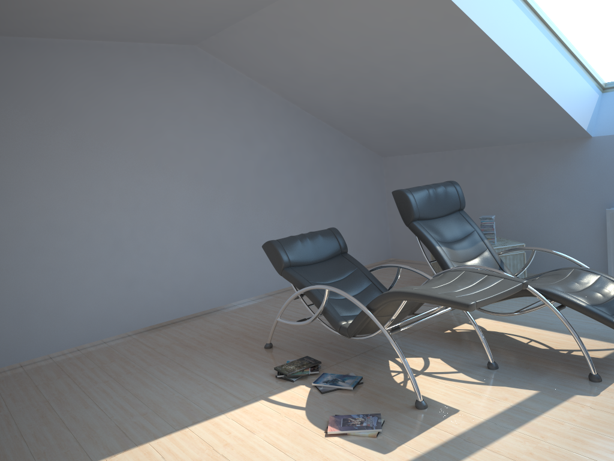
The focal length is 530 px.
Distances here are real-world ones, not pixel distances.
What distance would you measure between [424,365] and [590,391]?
3.57 ft

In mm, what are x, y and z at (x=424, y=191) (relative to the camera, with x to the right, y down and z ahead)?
(1006, -337, 4562)

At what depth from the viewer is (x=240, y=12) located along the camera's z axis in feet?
15.5

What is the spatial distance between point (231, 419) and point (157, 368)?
129 cm

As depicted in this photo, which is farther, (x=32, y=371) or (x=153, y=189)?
(x=153, y=189)

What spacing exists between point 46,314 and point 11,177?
130 cm

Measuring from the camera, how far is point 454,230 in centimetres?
463

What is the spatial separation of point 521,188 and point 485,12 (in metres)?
2.42

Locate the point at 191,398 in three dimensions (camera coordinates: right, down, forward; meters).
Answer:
(-0.82, 1.19, 3.77)

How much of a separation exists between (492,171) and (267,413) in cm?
414

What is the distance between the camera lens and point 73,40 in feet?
16.5

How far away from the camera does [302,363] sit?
13.3 feet

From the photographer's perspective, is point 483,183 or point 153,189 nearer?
point 153,189

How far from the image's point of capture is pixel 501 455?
2688mm

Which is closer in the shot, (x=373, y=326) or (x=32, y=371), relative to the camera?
(x=373, y=326)

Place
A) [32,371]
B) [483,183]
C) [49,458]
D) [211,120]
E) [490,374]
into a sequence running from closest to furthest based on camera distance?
[49,458] < [490,374] < [32,371] < [211,120] < [483,183]

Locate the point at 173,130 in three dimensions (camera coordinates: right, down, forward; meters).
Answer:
(-1.42, -1.06, 5.66)

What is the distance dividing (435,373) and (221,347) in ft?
6.49

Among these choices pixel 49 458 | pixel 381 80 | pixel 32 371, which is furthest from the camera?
pixel 381 80

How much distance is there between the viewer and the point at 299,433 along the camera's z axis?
313 centimetres

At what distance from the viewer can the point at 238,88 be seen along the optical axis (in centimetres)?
612

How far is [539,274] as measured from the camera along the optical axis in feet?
14.0

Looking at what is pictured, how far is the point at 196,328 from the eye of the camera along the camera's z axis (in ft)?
17.9
